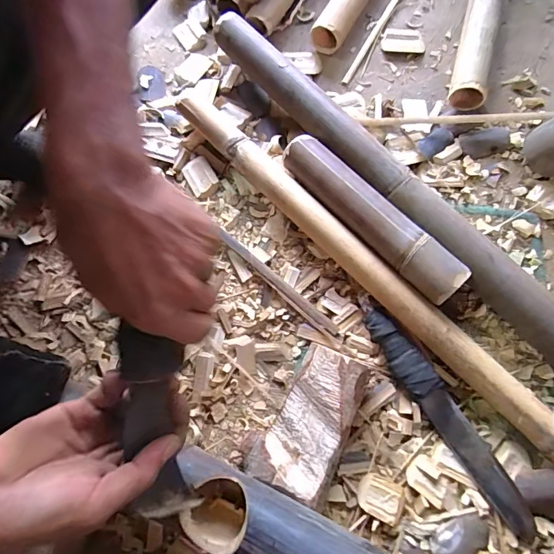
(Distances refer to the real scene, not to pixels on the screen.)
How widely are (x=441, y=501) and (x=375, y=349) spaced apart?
16.1 cm

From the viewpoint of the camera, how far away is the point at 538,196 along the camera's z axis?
50.7cm

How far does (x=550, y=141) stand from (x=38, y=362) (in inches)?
24.14

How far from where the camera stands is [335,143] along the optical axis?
1.671 feet

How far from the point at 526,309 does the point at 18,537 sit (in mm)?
463

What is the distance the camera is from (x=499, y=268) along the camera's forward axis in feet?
1.442

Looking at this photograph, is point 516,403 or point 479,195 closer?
point 516,403

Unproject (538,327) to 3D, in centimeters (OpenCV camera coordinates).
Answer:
(28.1, 5.2, 42.7)

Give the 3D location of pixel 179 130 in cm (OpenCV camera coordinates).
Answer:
(-13.8, -21.6, 59.1)

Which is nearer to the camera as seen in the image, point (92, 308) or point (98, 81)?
point (98, 81)

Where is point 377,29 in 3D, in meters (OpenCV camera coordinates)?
(0.162, -0.401, 0.612)

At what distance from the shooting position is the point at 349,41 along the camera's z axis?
61.0 centimetres

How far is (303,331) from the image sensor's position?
49.0 cm

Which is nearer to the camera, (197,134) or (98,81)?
(98,81)

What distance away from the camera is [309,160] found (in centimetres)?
49.3

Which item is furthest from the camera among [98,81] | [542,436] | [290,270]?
[290,270]

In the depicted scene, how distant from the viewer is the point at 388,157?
0.487 m

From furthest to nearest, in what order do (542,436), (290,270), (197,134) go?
(197,134), (290,270), (542,436)

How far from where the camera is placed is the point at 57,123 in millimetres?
235

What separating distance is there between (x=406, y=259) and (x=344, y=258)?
2.85 inches

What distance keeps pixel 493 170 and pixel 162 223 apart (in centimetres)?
46.7

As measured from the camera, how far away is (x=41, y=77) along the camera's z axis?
9.54 inches

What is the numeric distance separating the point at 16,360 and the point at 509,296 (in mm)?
503
